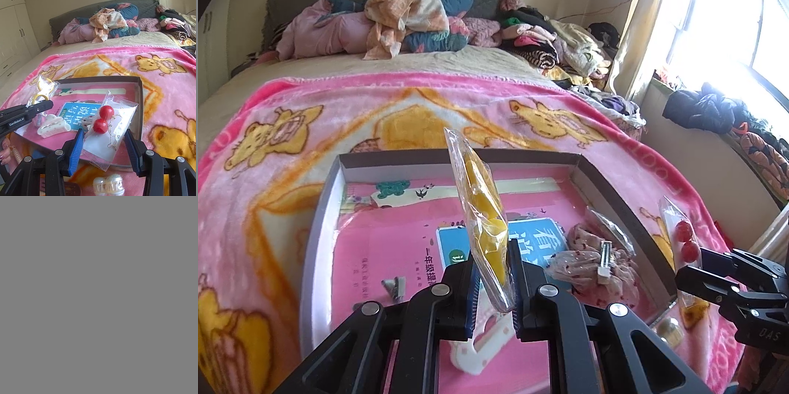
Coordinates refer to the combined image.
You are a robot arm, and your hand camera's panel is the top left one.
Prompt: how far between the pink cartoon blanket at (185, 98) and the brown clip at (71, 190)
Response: 32.9 cm

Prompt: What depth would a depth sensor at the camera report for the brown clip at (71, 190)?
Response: Somewhere near 12.8 cm.

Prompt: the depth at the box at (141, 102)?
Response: I'd say 21.4 cm.

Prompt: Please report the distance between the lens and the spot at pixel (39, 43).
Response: That's 238.1 cm.

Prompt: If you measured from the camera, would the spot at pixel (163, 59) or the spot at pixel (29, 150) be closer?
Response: The closer one is the spot at pixel (29, 150).

